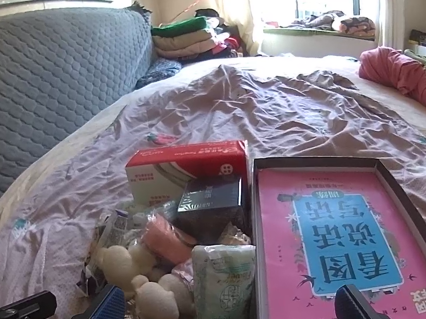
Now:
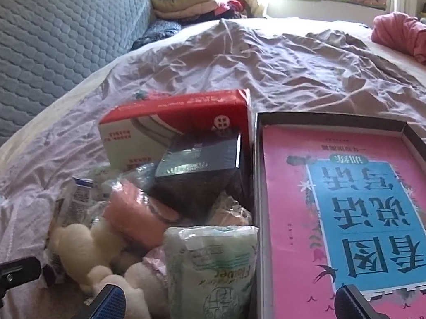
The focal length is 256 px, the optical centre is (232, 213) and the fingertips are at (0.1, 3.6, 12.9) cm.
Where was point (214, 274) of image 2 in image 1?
[227, 276]
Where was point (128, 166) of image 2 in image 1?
[150, 202]
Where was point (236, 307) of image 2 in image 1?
[241, 300]
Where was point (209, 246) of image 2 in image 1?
[223, 257]
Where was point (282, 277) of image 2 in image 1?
[273, 284]
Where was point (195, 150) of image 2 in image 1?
[207, 191]
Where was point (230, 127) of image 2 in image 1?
[233, 172]
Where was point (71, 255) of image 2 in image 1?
[114, 269]
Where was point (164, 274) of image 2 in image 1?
[189, 280]
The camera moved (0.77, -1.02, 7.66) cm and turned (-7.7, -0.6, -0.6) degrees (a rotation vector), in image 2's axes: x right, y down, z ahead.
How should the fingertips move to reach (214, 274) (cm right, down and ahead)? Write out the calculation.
Match in image 1: (227, 276)
Lens distortion: small
With the camera's turn undone = (227, 276) rotated by (7.7, 0.6, 0.6) degrees = (229, 240)
Shift in y = 240 - 274 = -34 px
Pixels from centre = 240 - 213 = 27 px
Depth = (focal length · move down - pixels from centre · move ahead) / shift = (256 · (-1.02) - 27 · 7.66) / (-34) = (-261.12 - 206.82) / (-34) = -467.94 / (-34) = 13.8 cm
Right of the camera = (x - centre x) · depth / focal length = (214 - 232) · 13.8 / 256 = -1.0 cm
Down from the camera = (y - centre y) · depth / focal length = (274 - 213) · 13.8 / 256 = 3.3 cm
Offset = (right, down, depth) - fingertips = (-1.0, 3.3, 13.8) - (0.1, 3.6, 12.9) = (-1.1, -0.3, 0.9) cm
Is that point where the fingertips would close? maybe
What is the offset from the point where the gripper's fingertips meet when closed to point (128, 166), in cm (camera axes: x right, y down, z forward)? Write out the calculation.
Match in image 1: (150, 202)
Lens distortion: too large to triangulate
Depth by eye ≈ 29.5 cm
Right of the camera ≈ -12.8 cm
Down from the camera ≈ -5.9 cm
Offset = (right, down, depth) - fingertips = (-12.8, -5.9, 29.5) - (0.1, 3.6, 12.9) = (-12.9, -9.5, 16.6) cm
Is that point where the fingertips would close? no
